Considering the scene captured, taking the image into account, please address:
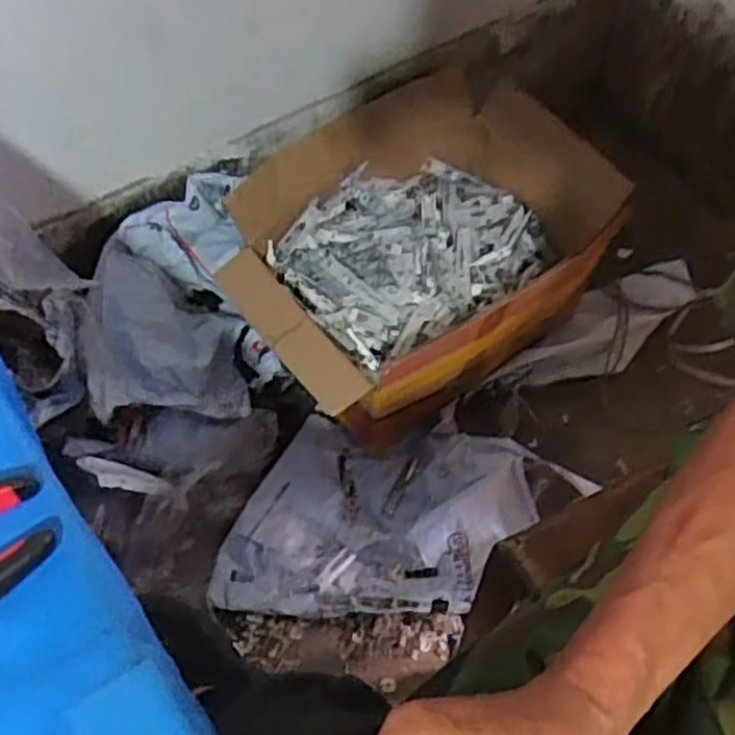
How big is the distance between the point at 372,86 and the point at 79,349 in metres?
0.515

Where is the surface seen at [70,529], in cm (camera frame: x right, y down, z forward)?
(-14.6, 8.1, 37.6)

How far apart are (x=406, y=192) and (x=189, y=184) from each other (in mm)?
304

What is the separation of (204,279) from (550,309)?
47.8 centimetres

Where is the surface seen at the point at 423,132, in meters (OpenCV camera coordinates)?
(0.083, -0.327, 1.120)

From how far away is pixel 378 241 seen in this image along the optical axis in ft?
3.427

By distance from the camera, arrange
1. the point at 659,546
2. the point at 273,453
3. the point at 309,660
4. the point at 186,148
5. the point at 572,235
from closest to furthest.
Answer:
1. the point at 659,546
2. the point at 309,660
3. the point at 273,453
4. the point at 572,235
5. the point at 186,148

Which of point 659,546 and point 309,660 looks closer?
point 659,546

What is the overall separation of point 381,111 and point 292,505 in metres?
0.547

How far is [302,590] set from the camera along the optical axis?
3.174ft

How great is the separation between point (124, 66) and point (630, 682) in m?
1.051

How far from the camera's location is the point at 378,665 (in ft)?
3.060

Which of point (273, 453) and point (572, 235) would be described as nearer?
point (273, 453)

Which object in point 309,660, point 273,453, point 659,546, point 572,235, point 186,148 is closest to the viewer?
point 659,546

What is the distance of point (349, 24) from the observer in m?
1.021

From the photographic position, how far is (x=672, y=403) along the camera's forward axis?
112.1 cm

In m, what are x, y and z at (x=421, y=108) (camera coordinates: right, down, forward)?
(0.079, -0.359, 1.120)

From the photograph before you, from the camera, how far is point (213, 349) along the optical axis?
3.348 feet

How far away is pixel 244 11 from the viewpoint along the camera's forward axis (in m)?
0.957

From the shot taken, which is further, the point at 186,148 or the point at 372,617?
the point at 186,148

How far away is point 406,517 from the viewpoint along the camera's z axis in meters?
1.011

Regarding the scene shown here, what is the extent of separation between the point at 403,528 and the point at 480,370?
24.8 cm

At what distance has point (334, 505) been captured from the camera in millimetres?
1031
